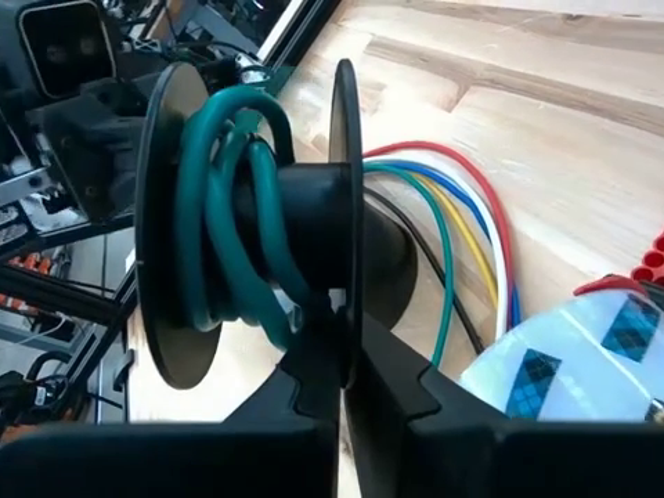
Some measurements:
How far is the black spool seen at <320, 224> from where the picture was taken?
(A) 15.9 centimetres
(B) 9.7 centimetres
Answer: B
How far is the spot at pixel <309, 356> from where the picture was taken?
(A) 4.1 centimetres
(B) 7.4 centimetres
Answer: B
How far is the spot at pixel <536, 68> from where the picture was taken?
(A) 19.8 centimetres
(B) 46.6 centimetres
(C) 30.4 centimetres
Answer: C
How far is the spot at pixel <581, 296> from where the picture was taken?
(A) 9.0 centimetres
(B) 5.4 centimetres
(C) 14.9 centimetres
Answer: C
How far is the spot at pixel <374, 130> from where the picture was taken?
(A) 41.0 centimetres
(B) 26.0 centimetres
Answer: A
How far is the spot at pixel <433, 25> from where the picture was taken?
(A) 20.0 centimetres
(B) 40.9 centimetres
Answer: B
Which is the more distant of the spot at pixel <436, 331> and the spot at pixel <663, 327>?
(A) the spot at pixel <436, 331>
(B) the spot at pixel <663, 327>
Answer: A
